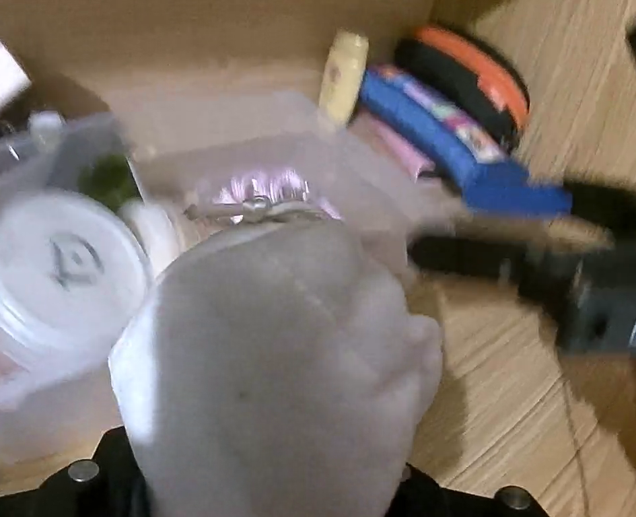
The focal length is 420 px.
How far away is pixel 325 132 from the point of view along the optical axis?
0.276m

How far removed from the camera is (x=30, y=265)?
118 millimetres

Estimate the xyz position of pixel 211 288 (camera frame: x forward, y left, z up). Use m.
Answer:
(0.090, 0.024, -0.007)

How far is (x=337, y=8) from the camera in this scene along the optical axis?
0.379 m

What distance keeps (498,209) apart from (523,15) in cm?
28.2

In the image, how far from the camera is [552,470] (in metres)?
0.213

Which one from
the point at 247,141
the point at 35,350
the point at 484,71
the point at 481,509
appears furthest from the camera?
the point at 484,71

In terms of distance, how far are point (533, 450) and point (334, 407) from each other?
0.217 metres

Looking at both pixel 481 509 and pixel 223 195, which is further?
pixel 223 195

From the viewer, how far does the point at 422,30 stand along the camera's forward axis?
1.307 ft

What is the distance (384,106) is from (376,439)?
365mm

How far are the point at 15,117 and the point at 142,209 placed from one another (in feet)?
0.520

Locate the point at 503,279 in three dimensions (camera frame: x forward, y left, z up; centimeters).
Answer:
(12.7, -6.2, -0.6)

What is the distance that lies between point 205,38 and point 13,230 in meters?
0.282

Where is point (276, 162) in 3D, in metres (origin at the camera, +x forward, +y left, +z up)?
(0.338, 0.033, 0.080)

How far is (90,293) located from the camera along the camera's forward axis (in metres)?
0.135

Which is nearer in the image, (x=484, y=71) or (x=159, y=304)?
(x=159, y=304)

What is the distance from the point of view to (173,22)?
0.298 m

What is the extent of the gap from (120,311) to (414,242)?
0.377 feet

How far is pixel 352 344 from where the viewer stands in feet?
0.295

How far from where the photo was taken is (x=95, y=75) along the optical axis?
11.30 inches

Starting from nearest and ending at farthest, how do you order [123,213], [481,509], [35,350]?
[481,509] < [35,350] < [123,213]

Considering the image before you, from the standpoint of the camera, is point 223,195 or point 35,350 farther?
point 223,195
